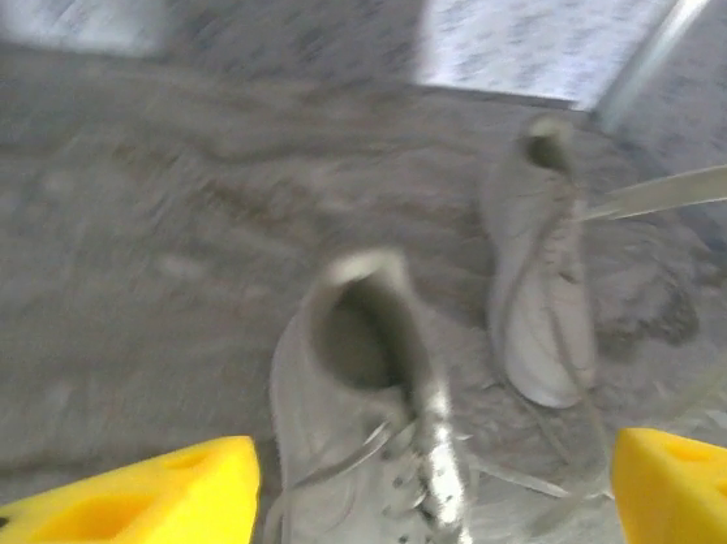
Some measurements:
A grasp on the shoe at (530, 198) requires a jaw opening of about 2.8 in.
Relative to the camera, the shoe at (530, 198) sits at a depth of 18.2 in.
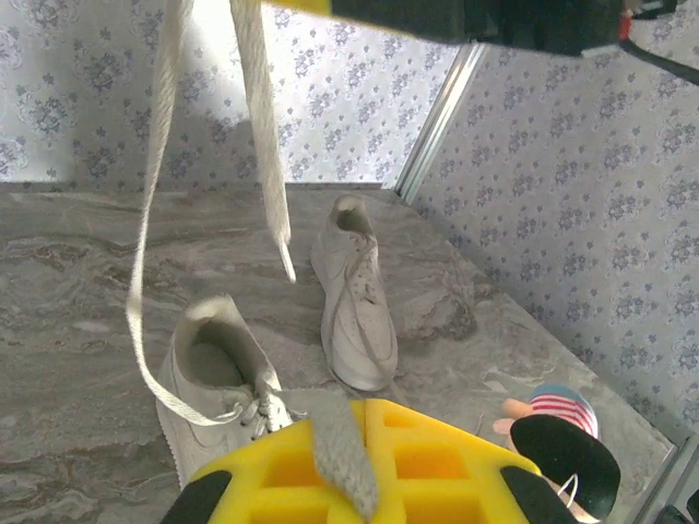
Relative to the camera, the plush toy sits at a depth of 18.0 in.
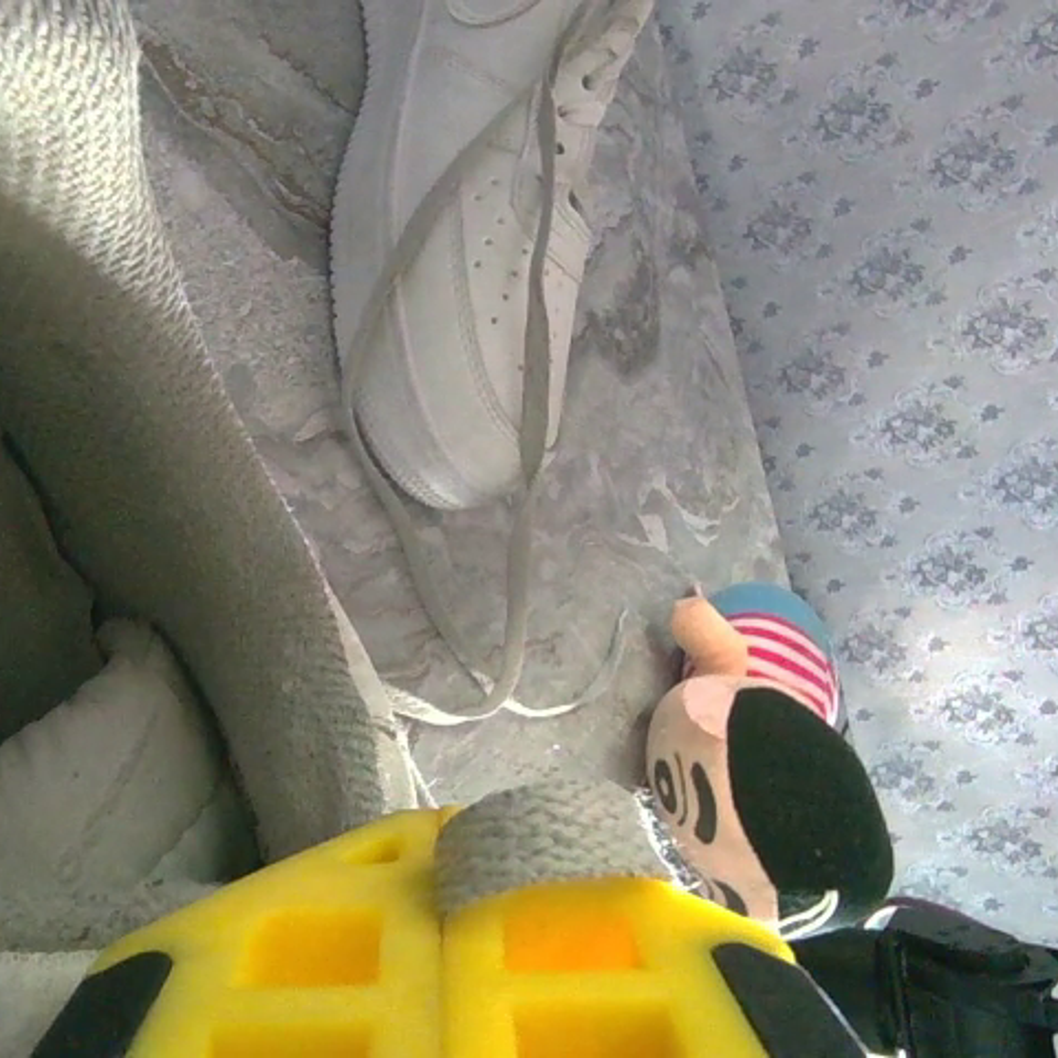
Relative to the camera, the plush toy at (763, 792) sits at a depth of 13.5 in.
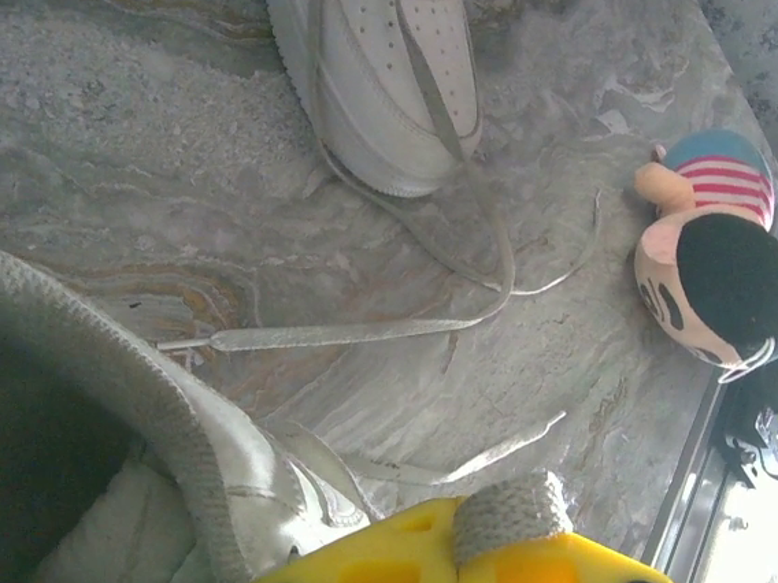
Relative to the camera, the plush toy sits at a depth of 12.5 in.
